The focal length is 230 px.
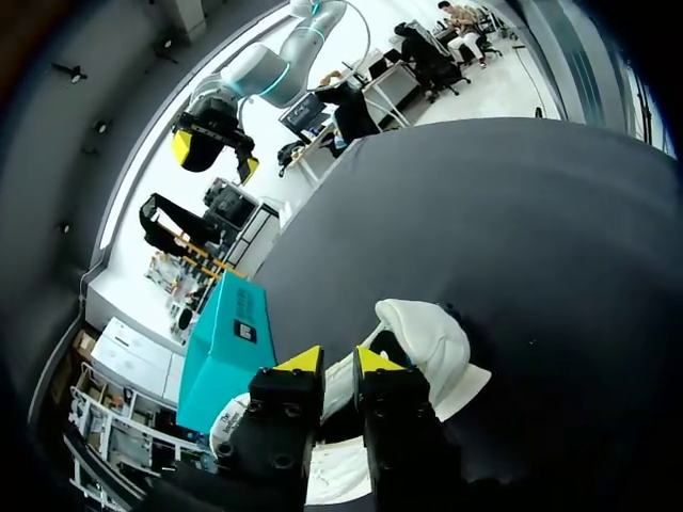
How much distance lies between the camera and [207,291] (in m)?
2.54

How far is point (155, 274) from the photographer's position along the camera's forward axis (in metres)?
2.60

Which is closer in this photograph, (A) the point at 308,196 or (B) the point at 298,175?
(A) the point at 308,196

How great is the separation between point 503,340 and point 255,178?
3071 mm

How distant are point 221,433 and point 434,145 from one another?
559mm

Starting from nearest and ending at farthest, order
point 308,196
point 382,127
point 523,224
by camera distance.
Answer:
1. point 523,224
2. point 308,196
3. point 382,127

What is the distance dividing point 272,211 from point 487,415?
9.540 ft

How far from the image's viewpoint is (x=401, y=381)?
7.9cm

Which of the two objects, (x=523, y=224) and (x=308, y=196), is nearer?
(x=523, y=224)

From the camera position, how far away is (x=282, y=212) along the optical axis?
2.73 metres

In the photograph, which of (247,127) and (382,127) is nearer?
(247,127)

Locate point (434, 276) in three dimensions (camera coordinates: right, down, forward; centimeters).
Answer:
(11.7, 1.9, 26.0)

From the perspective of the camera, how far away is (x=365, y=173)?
0.59 meters

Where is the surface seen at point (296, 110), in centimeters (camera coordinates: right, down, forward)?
(-56.8, -197.0, 242.4)

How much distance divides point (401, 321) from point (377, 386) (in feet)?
0.17

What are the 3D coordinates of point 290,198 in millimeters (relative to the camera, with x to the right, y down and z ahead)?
(-672, -861, 2972)

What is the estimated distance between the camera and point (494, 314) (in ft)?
0.58

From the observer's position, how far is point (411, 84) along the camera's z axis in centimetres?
285.7

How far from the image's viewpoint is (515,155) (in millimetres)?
232

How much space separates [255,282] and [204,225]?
162.6 cm

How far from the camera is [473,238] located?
24.1cm

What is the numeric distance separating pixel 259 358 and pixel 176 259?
320.0cm

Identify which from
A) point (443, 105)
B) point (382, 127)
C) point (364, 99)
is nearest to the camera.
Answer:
point (364, 99)
